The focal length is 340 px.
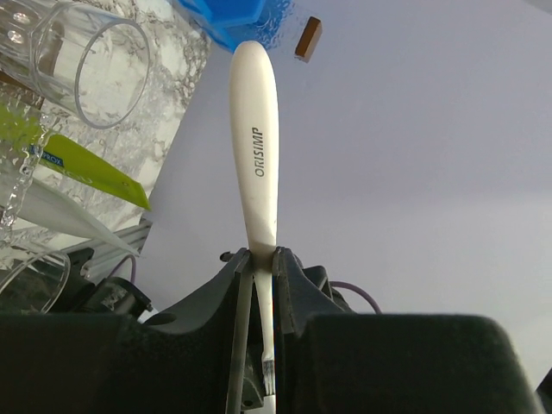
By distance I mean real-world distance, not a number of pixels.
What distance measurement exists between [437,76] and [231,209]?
1.679 feet

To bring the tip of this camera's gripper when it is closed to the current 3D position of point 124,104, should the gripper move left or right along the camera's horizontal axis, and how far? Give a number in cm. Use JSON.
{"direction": "left", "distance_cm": 12.5}

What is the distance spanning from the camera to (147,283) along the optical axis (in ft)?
2.65

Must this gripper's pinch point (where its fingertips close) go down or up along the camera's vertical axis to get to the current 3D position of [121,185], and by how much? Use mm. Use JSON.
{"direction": "up", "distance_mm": 36}

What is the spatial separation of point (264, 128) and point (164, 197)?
708 millimetres

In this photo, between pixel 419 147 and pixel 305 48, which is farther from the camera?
pixel 419 147

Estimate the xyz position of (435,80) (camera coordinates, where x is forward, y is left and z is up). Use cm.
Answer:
(68.1, -31.9, 26.6)

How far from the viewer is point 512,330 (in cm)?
71.5

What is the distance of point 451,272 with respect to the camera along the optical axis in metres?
0.71

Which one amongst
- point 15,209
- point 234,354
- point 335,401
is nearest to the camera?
point 335,401

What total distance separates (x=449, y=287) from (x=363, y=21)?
0.59m

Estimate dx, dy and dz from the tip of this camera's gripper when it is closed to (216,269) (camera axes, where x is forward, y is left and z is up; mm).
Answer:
(636, 139, -116)

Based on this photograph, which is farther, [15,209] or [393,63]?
[393,63]

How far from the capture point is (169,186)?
2.501 feet

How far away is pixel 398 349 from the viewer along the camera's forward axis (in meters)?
0.03

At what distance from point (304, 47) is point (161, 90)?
9.67 inches

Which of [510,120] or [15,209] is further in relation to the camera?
[510,120]

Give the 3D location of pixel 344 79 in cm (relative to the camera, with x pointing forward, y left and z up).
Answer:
(70.3, -13.6, 27.5)

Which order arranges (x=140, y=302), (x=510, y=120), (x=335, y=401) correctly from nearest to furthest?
(x=335, y=401)
(x=140, y=302)
(x=510, y=120)

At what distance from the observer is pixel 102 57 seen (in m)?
0.28

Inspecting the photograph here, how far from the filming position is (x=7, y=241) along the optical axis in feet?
0.76

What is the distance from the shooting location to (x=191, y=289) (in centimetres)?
80.0

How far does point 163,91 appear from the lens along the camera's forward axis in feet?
1.87

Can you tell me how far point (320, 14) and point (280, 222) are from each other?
44.2 cm

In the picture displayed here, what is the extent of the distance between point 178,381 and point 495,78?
80.8 cm

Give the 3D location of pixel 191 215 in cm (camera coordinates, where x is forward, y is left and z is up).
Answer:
(76.9, 19.9, -0.8)

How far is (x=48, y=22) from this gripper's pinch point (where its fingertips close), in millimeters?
211
